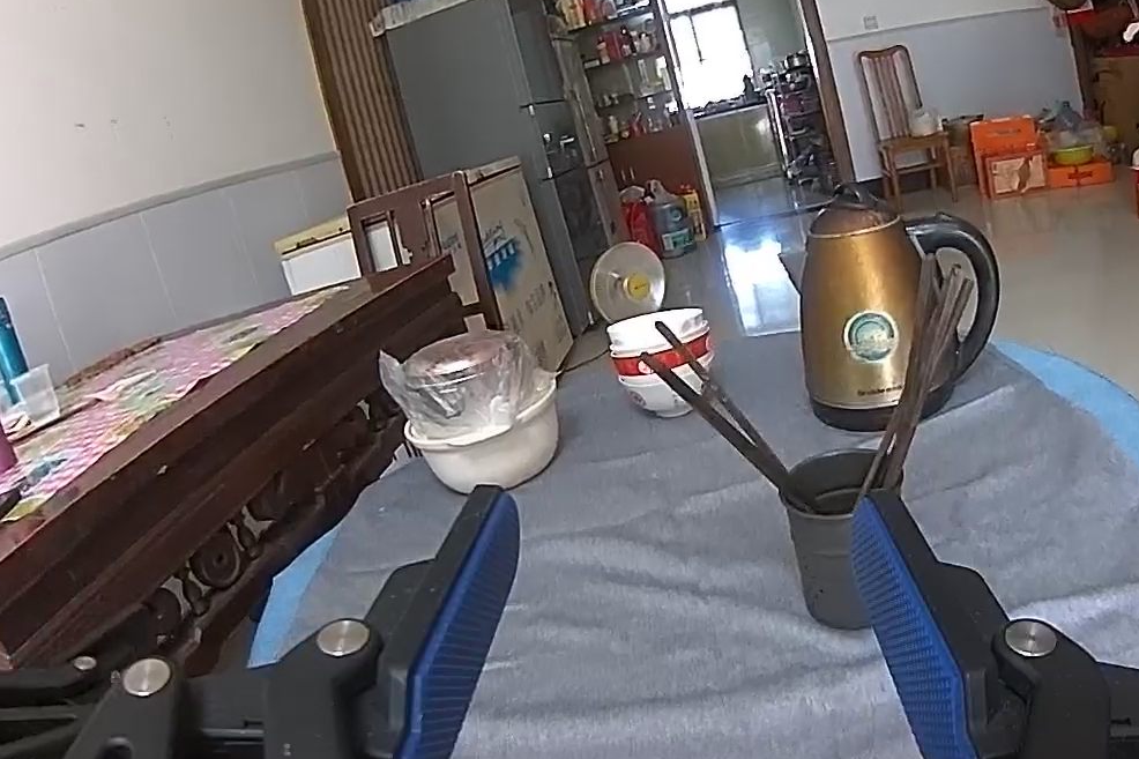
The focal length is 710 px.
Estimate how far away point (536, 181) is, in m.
3.13
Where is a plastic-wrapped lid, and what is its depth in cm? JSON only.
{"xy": [463, 384], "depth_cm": 71.4}
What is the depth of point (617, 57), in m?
4.75
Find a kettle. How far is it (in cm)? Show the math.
Position in the image: (861, 274)
Edge pixels: (877, 430), (910, 219)
Apparent span = √((910 − 877)² + (430 − 219)²) = 214 px
Actual span ≈ 20.8 cm
Distance from the camera = focal length × actual span / apparent span = 710 × 20.8 / 214 = 69.0 cm
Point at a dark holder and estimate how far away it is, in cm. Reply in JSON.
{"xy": [828, 483], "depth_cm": 47.2}
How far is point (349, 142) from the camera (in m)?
2.64
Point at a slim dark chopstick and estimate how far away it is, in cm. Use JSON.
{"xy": [662, 326], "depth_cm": 80.2}
